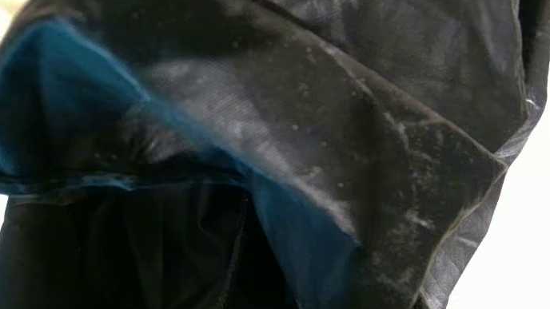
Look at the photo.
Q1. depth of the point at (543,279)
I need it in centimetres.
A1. 35.4 centimetres

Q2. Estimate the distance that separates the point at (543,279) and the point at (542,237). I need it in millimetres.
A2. 48 millimetres

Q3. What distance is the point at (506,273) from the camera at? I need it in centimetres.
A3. 33.5 centimetres

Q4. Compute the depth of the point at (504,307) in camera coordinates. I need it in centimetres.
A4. 36.1 centimetres

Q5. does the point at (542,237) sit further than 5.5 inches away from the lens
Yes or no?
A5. Yes

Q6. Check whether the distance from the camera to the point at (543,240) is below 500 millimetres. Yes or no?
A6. Yes

